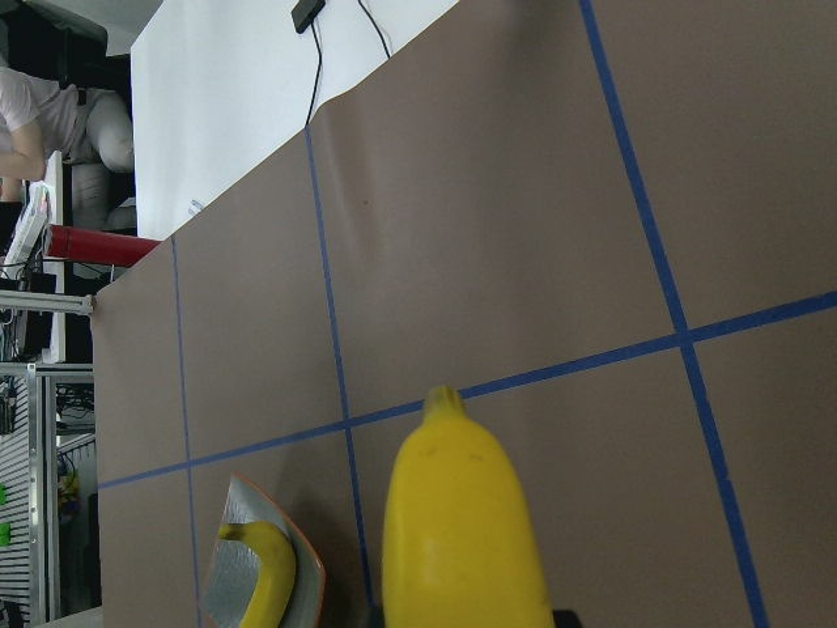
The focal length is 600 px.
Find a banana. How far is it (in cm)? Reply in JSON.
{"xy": [463, 568], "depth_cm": 12.6}
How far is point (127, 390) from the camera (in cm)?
116.1
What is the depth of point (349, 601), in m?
0.69
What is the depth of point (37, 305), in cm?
122.9
